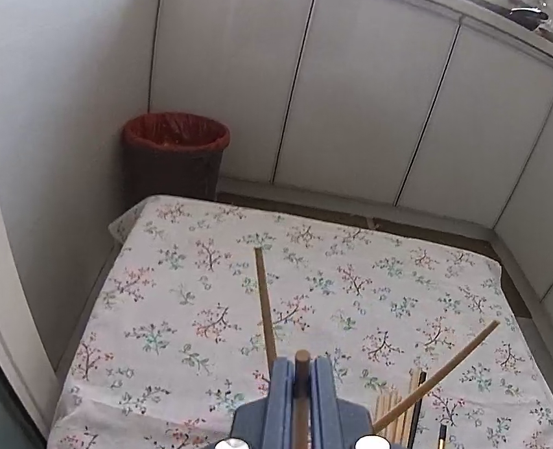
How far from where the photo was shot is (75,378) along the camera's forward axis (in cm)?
34.6

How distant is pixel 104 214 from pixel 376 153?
77.1 centimetres

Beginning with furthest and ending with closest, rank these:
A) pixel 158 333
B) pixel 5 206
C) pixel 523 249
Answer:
pixel 523 249, pixel 5 206, pixel 158 333

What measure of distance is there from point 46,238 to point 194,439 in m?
0.451

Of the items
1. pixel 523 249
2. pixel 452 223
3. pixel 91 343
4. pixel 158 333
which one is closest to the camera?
pixel 91 343

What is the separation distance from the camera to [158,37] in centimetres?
96.6

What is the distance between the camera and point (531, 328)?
100.7cm

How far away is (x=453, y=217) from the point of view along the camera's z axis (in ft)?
4.180

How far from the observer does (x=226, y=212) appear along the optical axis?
61.5 cm

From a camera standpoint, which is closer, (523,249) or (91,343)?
(91,343)

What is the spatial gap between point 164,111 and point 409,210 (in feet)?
2.699

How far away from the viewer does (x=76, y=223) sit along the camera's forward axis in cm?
71.8

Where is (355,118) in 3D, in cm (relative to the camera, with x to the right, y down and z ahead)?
(22.0, -30.4, 109.3)

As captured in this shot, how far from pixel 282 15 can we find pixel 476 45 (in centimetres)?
53.8

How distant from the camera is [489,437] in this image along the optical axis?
1.186 ft

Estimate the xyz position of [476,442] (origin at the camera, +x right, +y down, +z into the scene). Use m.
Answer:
(0.224, 0.239, 0.356)

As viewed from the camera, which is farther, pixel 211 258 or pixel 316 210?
pixel 316 210

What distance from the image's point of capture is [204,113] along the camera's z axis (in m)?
1.092

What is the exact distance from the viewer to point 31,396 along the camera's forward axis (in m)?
0.337

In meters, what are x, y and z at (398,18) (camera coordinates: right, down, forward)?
(0.309, -0.555, 0.923)

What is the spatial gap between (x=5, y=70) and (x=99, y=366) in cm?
37.9

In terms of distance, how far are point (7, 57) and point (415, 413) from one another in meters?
0.643
